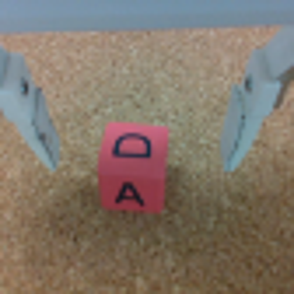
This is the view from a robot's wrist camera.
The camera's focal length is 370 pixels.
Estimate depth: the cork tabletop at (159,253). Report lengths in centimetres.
Approximately 19.4 centimetres.
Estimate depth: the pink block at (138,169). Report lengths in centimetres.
Approximately 17.8 centimetres.
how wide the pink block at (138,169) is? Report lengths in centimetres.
Probably around 3.1 centimetres.
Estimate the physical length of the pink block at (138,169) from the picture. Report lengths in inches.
It's about 1.7 inches long.
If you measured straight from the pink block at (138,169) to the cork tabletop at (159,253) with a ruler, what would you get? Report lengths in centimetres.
Roughly 4.9 centimetres.
